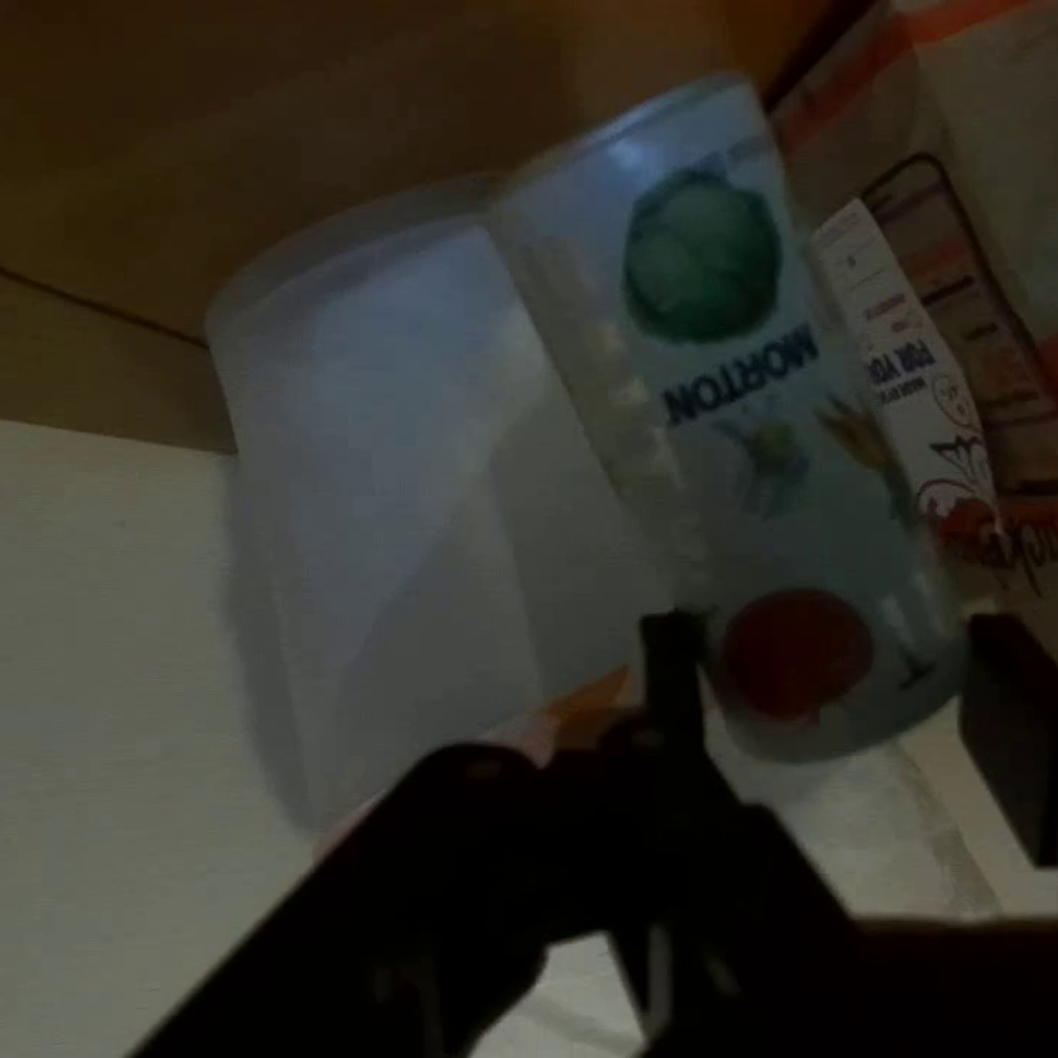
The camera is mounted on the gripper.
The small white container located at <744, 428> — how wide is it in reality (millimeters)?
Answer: 39 millimeters
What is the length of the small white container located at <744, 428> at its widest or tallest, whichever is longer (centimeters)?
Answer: 9.2 centimeters
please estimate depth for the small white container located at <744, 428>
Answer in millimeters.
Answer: 147 millimeters
